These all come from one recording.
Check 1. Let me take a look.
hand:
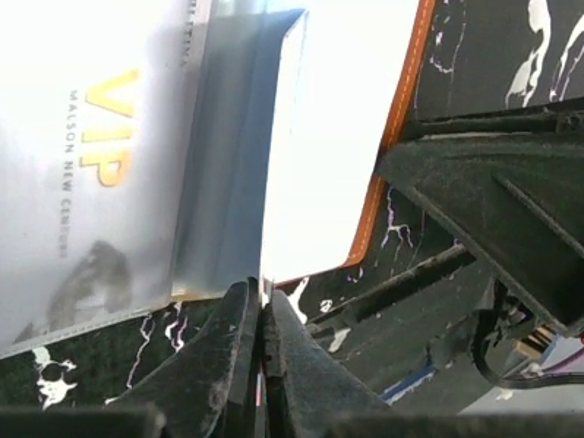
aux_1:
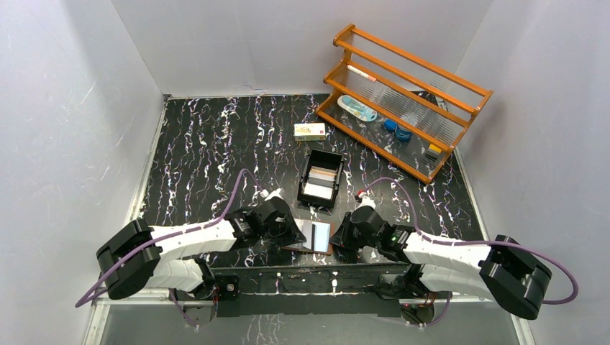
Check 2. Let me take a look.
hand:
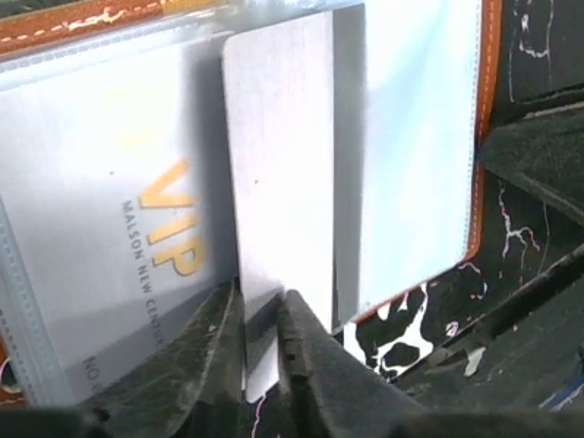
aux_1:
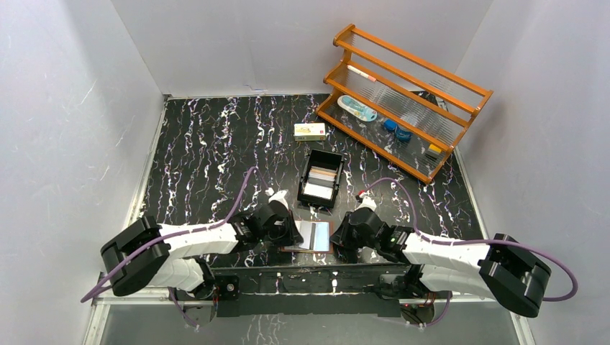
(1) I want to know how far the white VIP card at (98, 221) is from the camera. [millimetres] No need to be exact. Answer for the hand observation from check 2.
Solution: 122 mm.
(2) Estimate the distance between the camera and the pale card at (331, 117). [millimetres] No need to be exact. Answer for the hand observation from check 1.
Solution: The depth is 182 mm.
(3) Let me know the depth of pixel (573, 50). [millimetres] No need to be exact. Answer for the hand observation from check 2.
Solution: That's 220 mm.
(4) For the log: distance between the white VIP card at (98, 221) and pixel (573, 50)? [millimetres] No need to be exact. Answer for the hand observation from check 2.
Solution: That's roughly 175 mm.
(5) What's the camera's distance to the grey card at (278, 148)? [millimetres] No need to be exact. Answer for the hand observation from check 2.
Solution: Depth: 142 mm.
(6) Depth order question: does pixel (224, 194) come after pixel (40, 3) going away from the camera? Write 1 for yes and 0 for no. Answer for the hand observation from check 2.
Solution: 1
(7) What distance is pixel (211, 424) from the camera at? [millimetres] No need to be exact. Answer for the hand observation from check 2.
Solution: I'd estimate 84 mm.
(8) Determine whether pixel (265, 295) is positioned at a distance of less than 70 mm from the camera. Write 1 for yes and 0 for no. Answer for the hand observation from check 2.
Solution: 0
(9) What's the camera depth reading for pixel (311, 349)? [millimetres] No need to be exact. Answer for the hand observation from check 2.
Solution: Roughly 104 mm.
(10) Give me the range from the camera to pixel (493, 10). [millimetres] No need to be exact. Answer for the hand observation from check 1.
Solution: It's 235 mm away.
